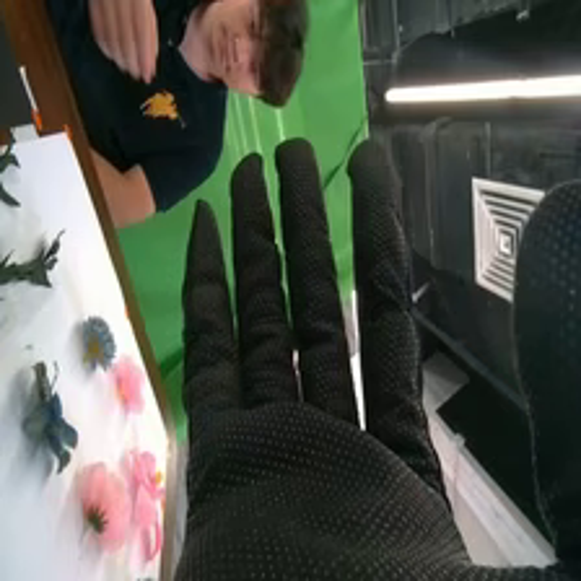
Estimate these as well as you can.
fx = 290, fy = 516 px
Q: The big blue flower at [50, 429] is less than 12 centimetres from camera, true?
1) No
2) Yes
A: 1) No
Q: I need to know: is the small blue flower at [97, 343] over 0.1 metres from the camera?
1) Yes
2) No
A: 1) Yes
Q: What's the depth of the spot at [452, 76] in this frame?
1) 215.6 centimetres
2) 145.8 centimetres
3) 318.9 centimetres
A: 2) 145.8 centimetres
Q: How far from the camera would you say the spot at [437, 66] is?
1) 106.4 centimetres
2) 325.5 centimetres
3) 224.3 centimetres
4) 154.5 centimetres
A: 4) 154.5 centimetres
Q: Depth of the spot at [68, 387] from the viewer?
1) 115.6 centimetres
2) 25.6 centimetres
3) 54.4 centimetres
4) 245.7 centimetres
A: 2) 25.6 centimetres
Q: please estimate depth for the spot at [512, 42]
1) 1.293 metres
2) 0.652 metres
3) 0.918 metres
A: 1) 1.293 metres
